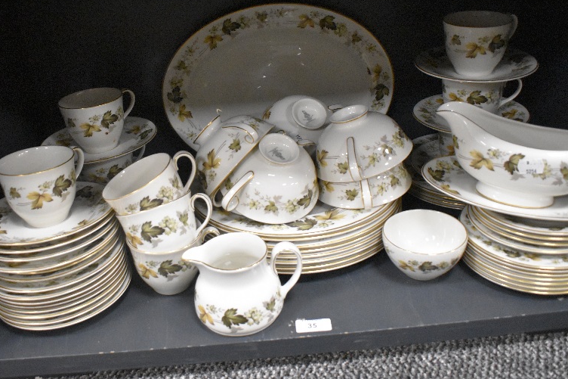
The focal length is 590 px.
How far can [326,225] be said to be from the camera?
0.96 metres

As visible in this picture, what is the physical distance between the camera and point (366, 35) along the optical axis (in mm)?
1123

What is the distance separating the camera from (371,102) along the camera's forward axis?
1175mm

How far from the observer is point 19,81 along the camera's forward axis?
1.09m

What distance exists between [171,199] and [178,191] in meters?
0.02

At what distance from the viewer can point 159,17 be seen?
1.10m

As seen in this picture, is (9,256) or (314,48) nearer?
(9,256)

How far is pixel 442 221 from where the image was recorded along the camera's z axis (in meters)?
1.02

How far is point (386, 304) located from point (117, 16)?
0.71 m

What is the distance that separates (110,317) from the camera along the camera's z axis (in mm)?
940

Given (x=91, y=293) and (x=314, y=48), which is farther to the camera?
(x=314, y=48)

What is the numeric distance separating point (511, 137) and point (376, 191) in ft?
0.76

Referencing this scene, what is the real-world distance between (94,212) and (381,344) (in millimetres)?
493

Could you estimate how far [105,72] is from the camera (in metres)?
1.14

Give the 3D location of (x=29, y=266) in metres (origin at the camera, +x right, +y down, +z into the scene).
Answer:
(-0.39, 0.12, 0.88)

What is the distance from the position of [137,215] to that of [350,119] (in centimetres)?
37

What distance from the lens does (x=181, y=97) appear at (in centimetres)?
114

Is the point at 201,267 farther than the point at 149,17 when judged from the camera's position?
No

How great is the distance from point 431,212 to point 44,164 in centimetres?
65

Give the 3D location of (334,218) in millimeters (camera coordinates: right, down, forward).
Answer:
(84, 47, 975)

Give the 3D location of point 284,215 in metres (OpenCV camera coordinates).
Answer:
(0.00, 0.04, 0.95)
